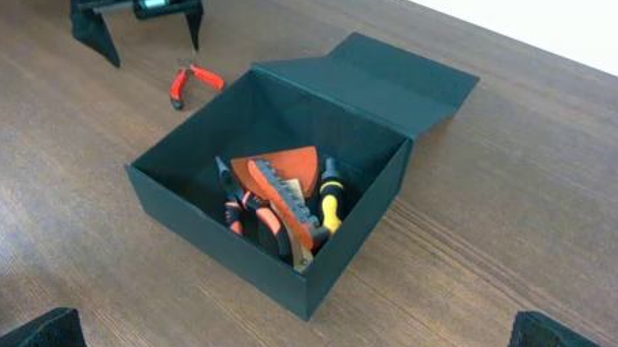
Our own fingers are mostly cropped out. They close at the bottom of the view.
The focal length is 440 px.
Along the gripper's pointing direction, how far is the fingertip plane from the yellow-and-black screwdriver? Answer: The fingertips would draw level with the yellow-and-black screwdriver after a forward move of 350 millimetres.
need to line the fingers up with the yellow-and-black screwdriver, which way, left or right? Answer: Measured against the claw, the yellow-and-black screwdriver lies right.
